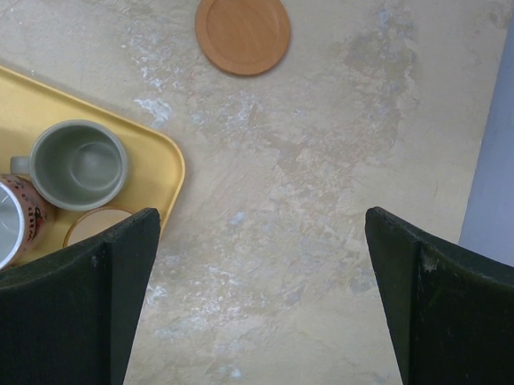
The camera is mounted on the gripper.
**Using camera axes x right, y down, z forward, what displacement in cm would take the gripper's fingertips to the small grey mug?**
(-15.7, -2.5, 14.2)

